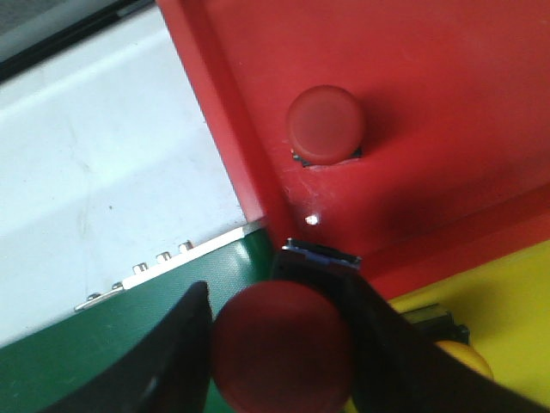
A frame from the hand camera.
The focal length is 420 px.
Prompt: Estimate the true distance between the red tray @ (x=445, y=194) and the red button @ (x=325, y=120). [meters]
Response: 0.107 m.

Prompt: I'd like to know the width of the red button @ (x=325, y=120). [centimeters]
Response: 3.6 cm.

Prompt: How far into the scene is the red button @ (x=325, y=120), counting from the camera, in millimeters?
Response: 202 mm.

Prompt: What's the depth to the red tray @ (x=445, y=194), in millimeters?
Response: 262 mm.

